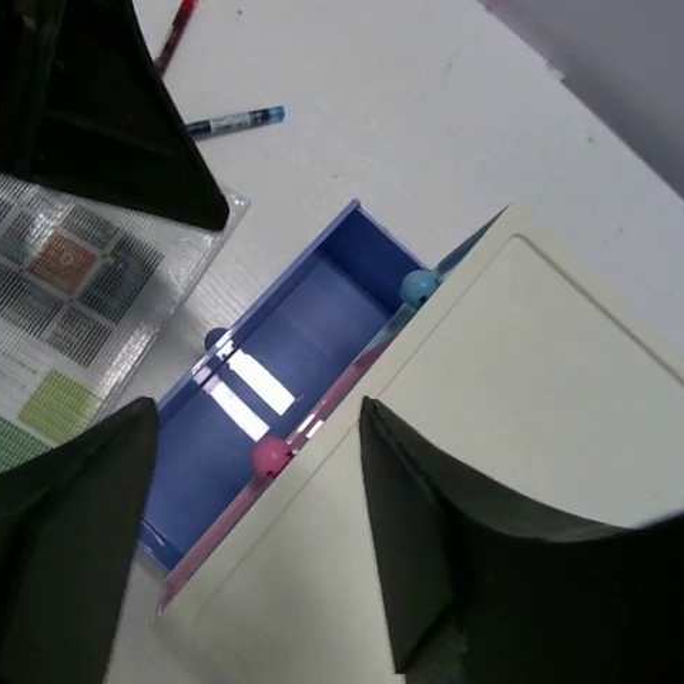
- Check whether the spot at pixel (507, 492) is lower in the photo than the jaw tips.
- yes
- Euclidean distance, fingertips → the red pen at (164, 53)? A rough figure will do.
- 361 mm
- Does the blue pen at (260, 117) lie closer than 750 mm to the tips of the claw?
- yes
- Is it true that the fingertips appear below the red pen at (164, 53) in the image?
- yes
